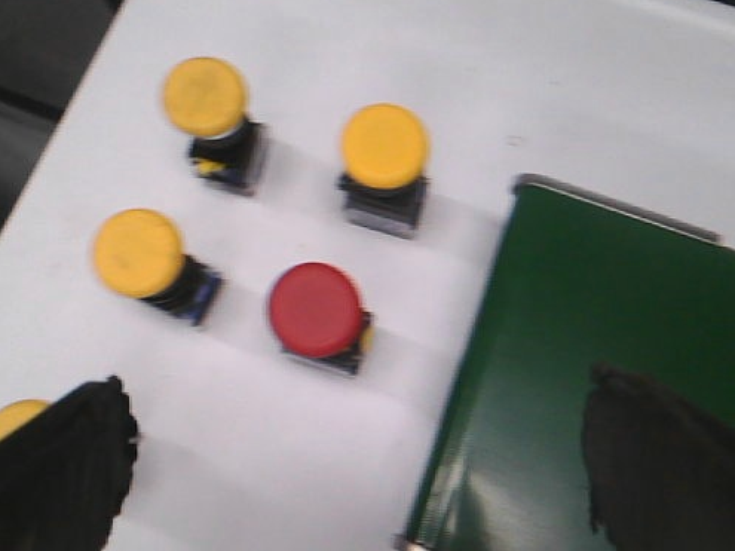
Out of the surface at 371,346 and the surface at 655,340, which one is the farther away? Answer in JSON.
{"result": "surface at 371,346"}
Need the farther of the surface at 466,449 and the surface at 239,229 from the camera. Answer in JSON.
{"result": "surface at 239,229"}
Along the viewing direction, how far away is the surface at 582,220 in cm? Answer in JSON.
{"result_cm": 29.5}
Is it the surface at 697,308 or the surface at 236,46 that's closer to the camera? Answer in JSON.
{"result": "surface at 697,308"}
